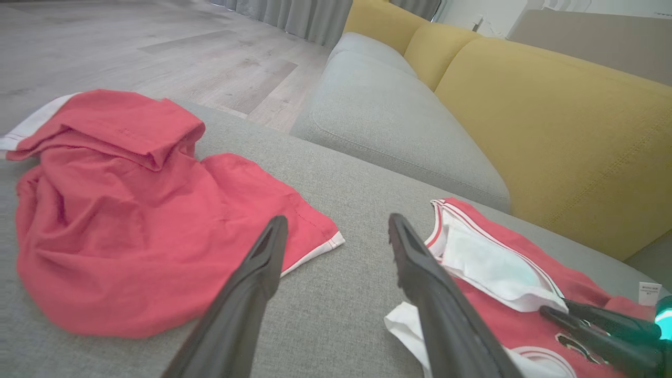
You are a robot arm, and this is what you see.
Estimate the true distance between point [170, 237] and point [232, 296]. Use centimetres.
14.4 centimetres.
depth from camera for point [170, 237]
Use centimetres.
18.0 centimetres.
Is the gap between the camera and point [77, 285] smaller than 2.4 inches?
No.
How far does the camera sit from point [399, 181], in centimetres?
39.3 centimetres.
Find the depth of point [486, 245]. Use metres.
0.270 metres.
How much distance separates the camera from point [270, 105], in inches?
52.9 inches.
